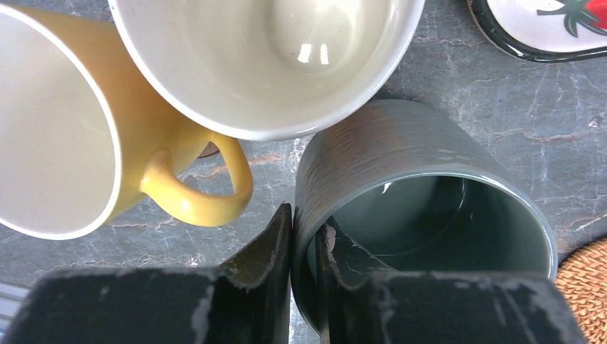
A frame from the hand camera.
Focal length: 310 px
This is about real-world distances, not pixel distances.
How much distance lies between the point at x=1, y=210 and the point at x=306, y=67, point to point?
approx. 14.8 cm
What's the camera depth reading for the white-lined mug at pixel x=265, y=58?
approx. 16.0 cm
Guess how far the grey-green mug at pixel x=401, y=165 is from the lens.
approx. 9.6 cm
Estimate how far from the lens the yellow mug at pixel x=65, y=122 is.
approx. 14.5 cm
